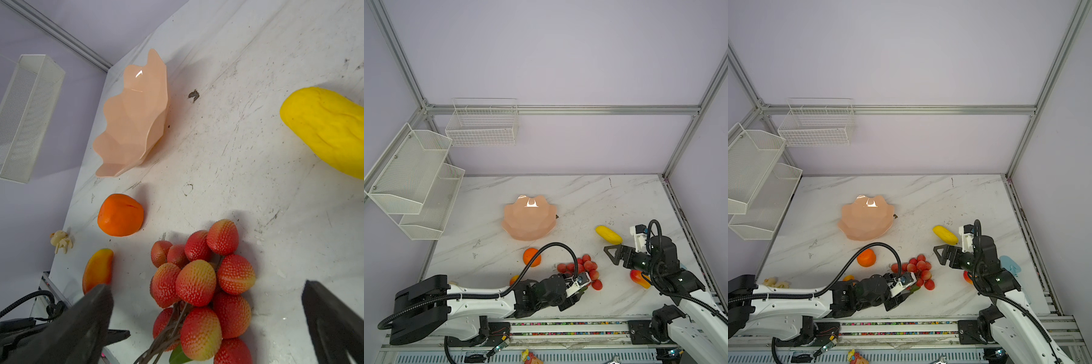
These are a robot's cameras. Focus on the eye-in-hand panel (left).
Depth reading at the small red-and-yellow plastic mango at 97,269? Approx. 37.4 cm.
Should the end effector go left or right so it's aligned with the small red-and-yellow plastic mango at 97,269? Left.
